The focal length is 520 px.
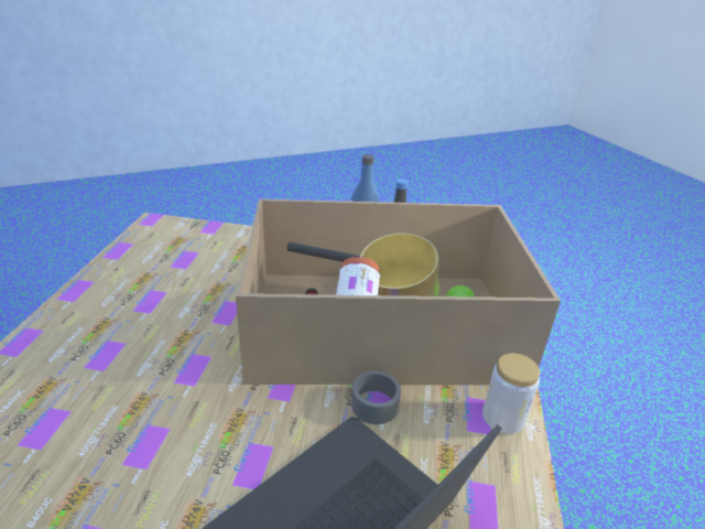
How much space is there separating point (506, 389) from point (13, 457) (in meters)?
0.855

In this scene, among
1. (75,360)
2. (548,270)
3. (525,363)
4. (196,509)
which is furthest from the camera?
(548,270)

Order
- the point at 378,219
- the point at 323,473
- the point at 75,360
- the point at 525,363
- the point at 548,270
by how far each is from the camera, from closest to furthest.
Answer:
1. the point at 323,473
2. the point at 525,363
3. the point at 75,360
4. the point at 378,219
5. the point at 548,270

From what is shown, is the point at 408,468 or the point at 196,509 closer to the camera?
the point at 196,509

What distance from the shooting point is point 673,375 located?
213.1 cm

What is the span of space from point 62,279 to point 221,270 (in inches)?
58.60

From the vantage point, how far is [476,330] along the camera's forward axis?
3.296 ft

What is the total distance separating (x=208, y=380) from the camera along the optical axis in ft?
3.474

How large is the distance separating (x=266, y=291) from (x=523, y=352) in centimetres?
63.4

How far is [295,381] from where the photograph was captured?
41.64 inches

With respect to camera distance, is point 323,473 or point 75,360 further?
point 75,360

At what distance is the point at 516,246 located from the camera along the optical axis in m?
1.179

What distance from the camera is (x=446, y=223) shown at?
4.338ft

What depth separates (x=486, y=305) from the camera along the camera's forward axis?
0.974 m

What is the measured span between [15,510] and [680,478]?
6.117 ft

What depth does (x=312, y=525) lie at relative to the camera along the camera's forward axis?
2.628 feet

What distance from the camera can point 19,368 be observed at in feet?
3.479

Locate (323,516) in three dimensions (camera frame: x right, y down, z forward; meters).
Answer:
(-0.045, 0.392, 0.815)

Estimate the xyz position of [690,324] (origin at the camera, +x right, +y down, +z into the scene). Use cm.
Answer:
(156.6, 27.8, 242.4)

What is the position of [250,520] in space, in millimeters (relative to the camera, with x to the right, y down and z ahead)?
(-157, 393, 803)

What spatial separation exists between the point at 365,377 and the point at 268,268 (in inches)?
18.62

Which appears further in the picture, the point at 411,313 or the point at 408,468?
the point at 411,313

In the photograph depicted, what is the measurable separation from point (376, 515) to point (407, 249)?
584mm
